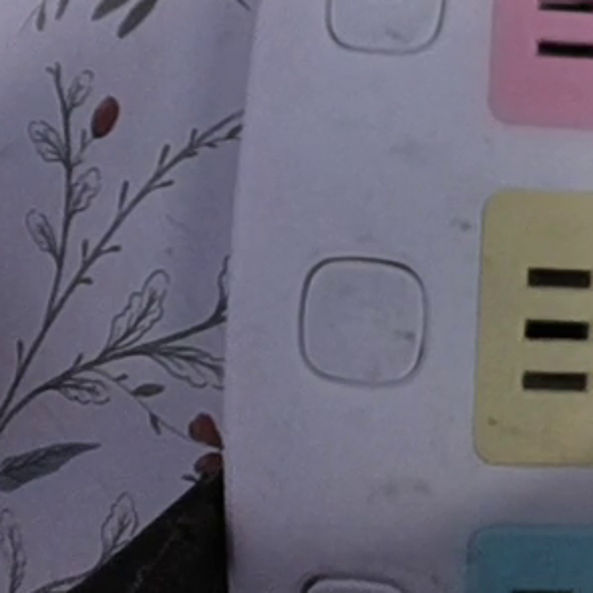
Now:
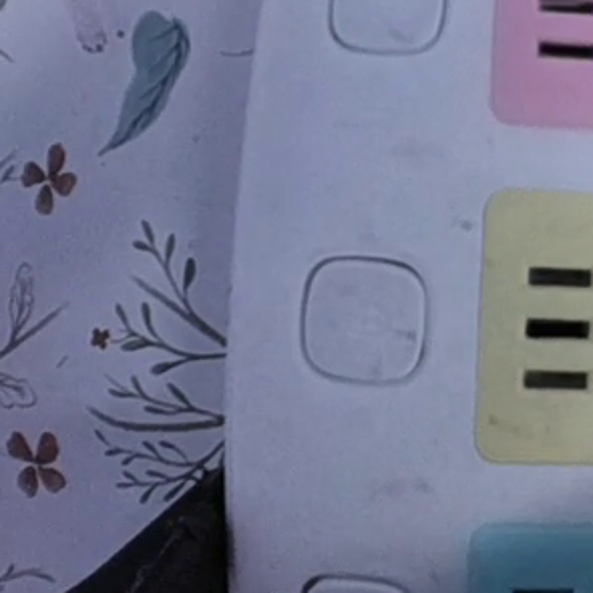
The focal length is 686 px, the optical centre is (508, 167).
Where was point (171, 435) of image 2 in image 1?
hidden
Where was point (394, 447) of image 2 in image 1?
moved
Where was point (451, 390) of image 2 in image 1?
moved
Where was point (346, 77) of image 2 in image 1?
moved
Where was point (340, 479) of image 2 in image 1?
moved
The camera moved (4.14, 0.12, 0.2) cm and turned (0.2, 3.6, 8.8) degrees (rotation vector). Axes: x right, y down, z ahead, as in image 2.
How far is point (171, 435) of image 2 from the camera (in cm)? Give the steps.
Match in image 1: hidden, so can't triangulate
Estimated depth ≈ 10.4 cm
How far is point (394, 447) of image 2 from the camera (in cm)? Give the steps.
Match in image 1: it moved, so can't triangulate
Estimated depth ≈ 7.7 cm
